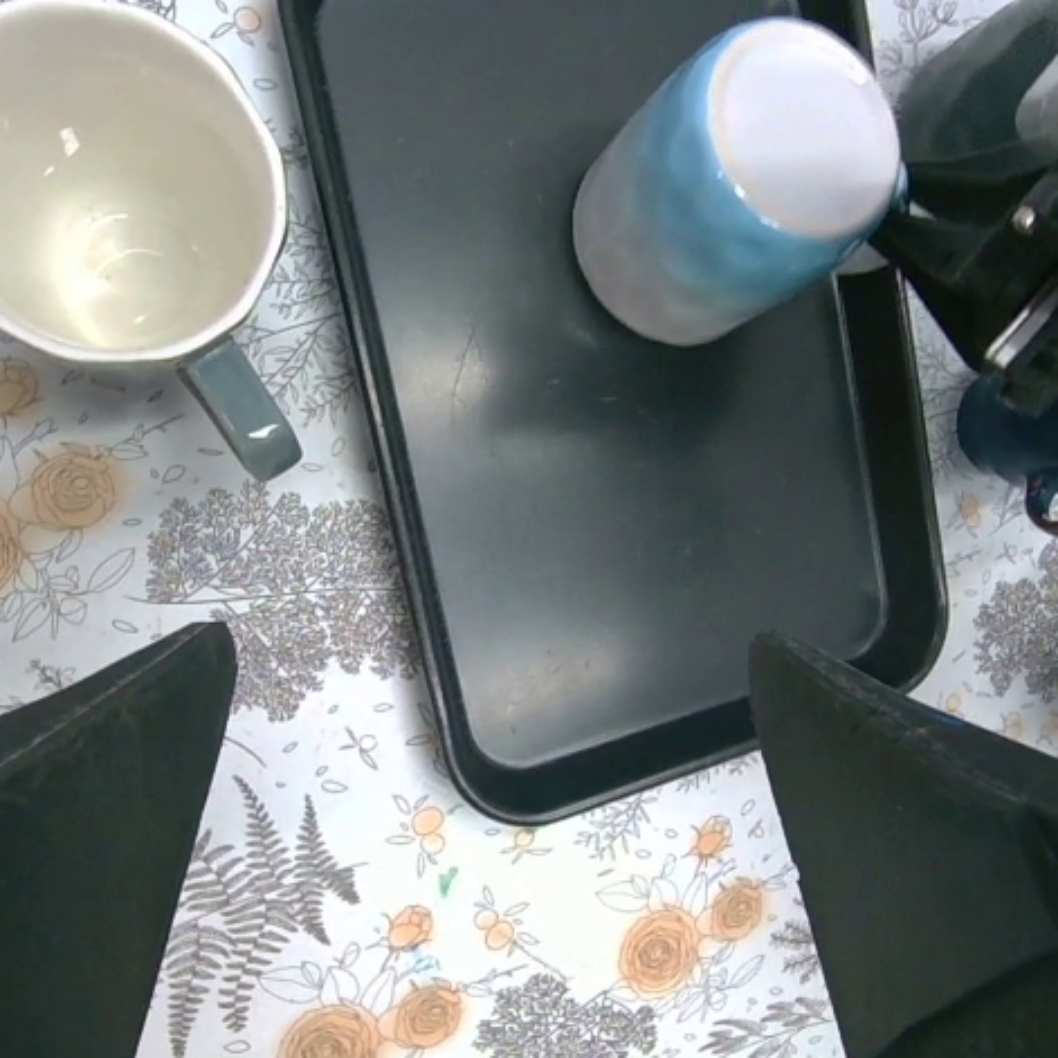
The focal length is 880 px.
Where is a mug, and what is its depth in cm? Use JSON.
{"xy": [93, 171], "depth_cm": 26.5}
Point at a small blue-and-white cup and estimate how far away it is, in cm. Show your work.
Location: (755, 171)
Opposite edges: (651, 99), (827, 276)
Apparent span = sqrt((827 - 651)^2 + (276 - 99)^2) = 250 px
Real span: about 8.2 cm
Depth = focal length * real span / apparent span = 880 * 8.2 / 250 = 28.9 cm
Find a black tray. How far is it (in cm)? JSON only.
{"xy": [616, 504], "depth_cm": 36.8}
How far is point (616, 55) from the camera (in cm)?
35.5
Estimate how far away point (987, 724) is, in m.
0.441
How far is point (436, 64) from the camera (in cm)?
33.3
